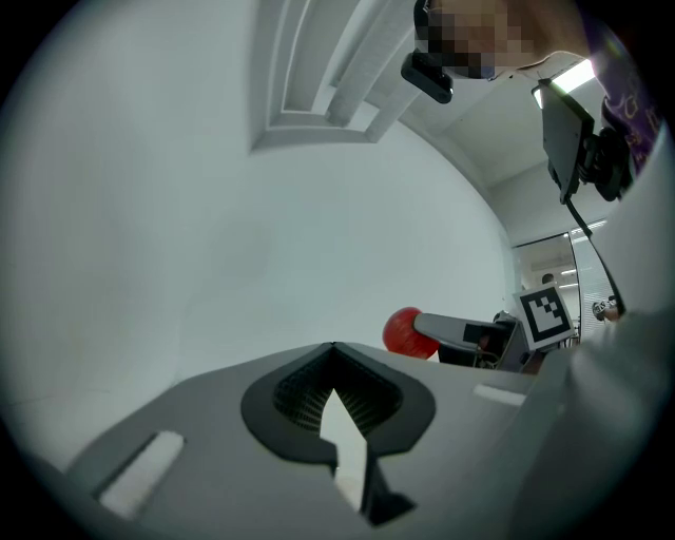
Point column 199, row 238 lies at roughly 15.3 inches from the camera.
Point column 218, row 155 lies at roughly 16.5 inches from the camera.
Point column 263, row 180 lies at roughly 19.4 inches from the camera.
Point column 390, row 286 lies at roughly 24.2 inches from the camera.
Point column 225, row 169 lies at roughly 17.3 inches from the camera.
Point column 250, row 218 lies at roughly 18.1 inches from the camera.
